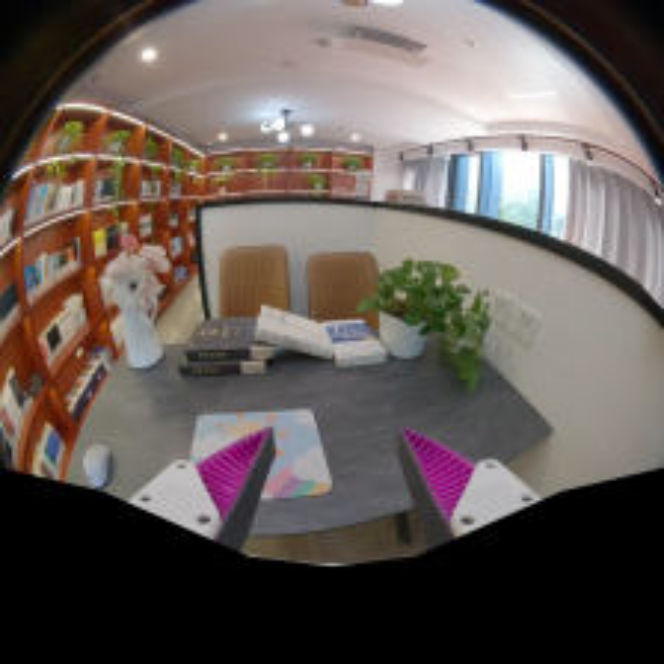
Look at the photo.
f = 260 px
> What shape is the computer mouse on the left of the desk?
A smooth, rounded oval
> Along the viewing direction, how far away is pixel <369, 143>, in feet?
11.8 feet or so.
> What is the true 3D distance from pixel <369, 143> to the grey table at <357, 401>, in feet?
My estimate is 15.0 feet.
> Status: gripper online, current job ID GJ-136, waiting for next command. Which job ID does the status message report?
The status message reports job ID GJ-136.
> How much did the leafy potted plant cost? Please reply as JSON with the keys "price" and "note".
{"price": null, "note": "The photo doesn't show what the plant cost, so I can't tell."}
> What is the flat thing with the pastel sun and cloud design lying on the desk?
It looks like a mouse pad.
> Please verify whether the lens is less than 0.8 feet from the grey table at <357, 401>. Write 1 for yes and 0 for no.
0
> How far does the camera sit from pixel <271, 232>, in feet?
The camera is 4.8 feet from pixel <271, 232>.
